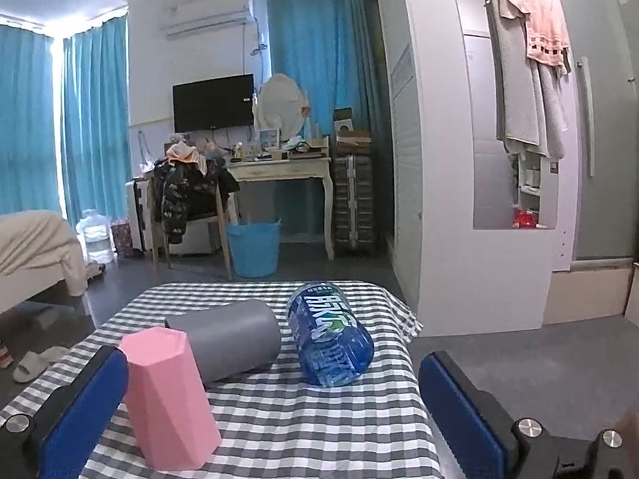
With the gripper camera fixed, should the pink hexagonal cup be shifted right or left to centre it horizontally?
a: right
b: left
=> a
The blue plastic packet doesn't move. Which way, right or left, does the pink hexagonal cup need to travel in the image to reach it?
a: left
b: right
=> b
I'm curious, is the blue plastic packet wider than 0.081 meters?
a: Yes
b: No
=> b
